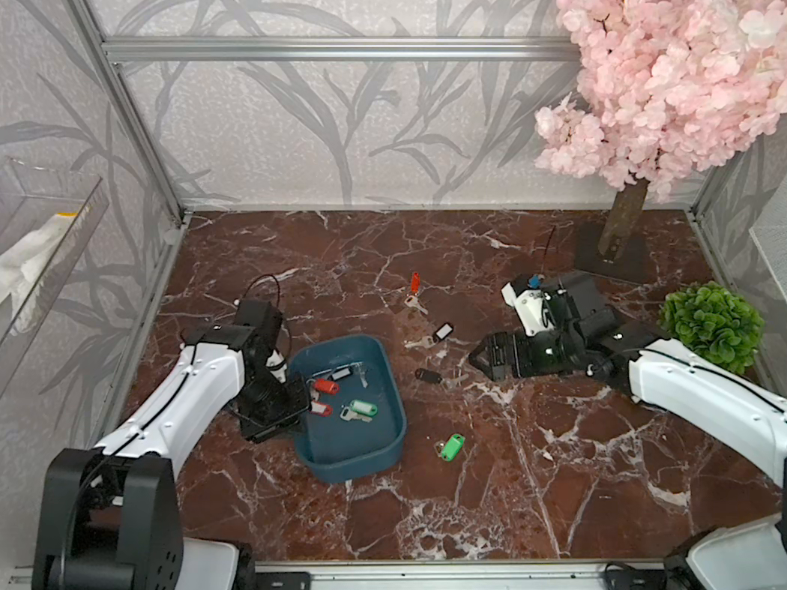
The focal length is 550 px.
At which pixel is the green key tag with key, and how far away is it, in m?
(450, 450), 0.888 m
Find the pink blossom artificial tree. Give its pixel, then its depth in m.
(689, 42), 0.629 m
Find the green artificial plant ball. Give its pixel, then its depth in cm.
(713, 319), 87.7 cm
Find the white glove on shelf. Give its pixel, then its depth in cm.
(21, 274), 64.4 cm
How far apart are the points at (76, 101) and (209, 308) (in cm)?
42.2
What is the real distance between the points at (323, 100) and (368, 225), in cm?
28.2
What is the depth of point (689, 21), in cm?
62.0
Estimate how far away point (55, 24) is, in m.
0.869
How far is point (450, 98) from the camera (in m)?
1.067
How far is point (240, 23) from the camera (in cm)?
94.7
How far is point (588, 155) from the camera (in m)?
0.786
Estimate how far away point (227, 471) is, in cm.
86.9
